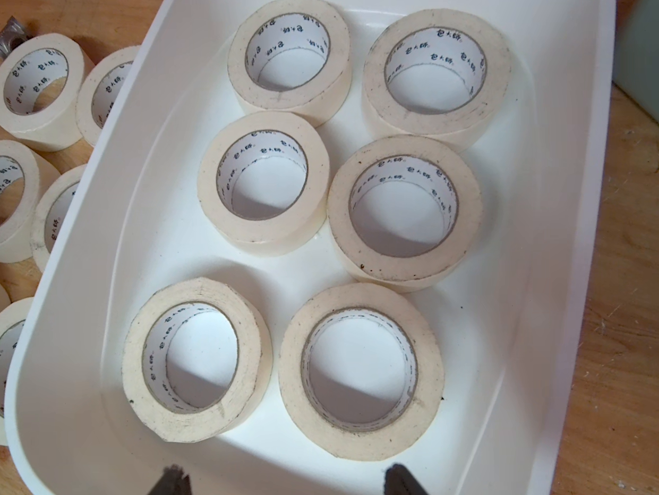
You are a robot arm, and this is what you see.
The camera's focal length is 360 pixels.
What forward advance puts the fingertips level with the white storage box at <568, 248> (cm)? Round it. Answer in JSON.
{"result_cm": 13}
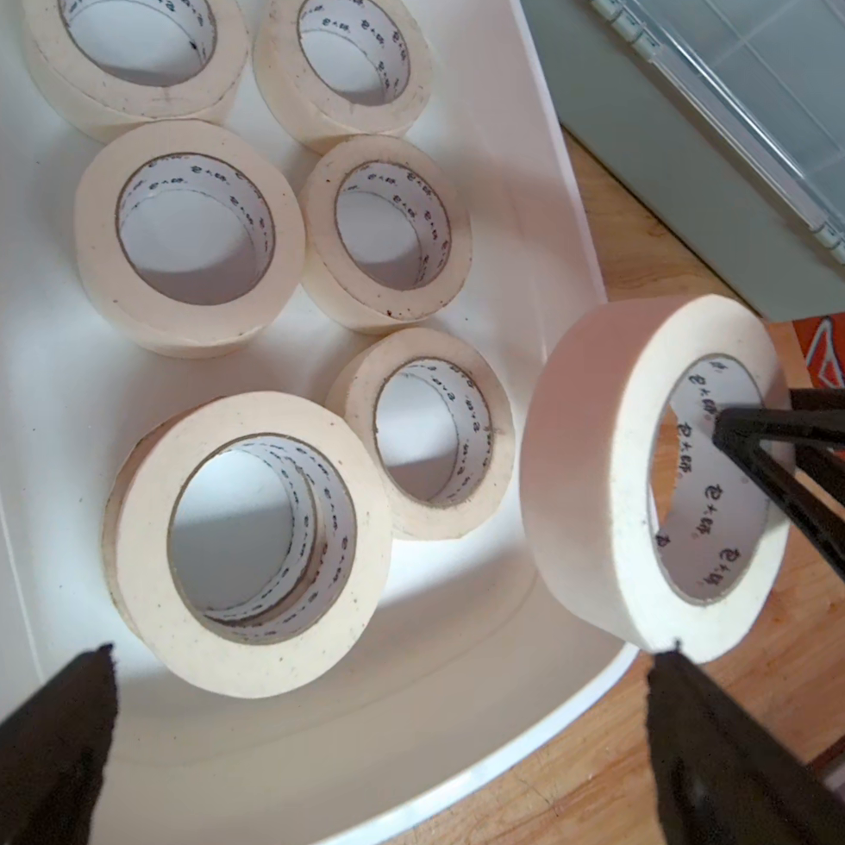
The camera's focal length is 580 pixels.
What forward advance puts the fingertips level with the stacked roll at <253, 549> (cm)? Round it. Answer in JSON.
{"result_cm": 17}
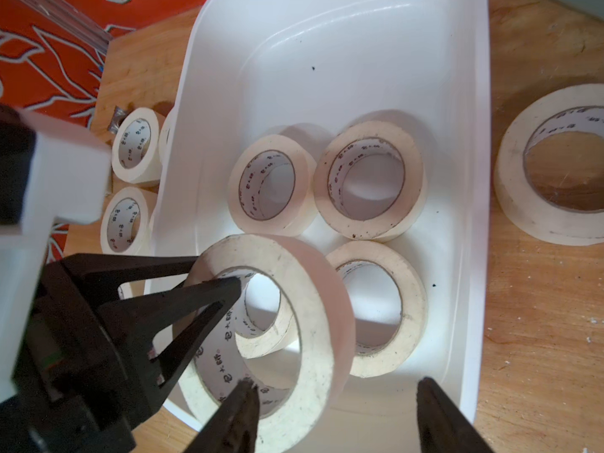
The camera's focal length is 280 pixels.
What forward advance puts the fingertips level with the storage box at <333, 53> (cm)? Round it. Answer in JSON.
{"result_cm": 37}
